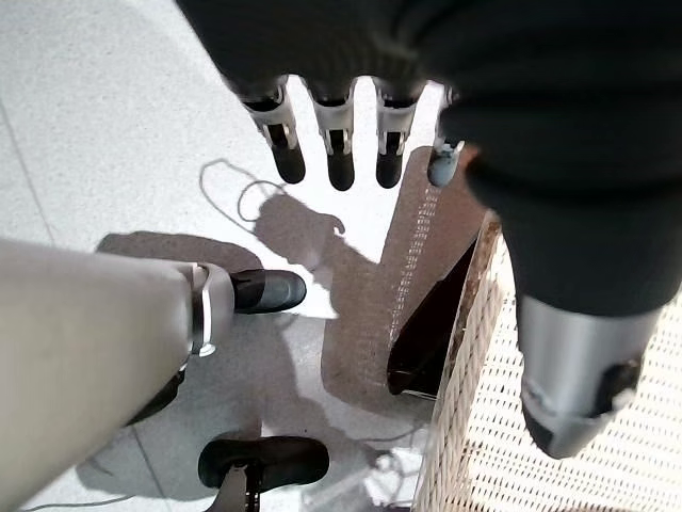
Query: How far apart are the point at <176, 144> and the point at <478, 424> in real space, point to point? Round it.
Result: 0.56 m
Query: What depth would a depth sensor at the camera report for the point at <176, 144>? Round it.
Result: 0.53 m
Query: distance from camera to the point at <651, 315>? Round it.
Result: 0.07 m
Query: Measure the point at <568, 436> to the point at <32, 367>, straight line. Round it.
Result: 0.23 m
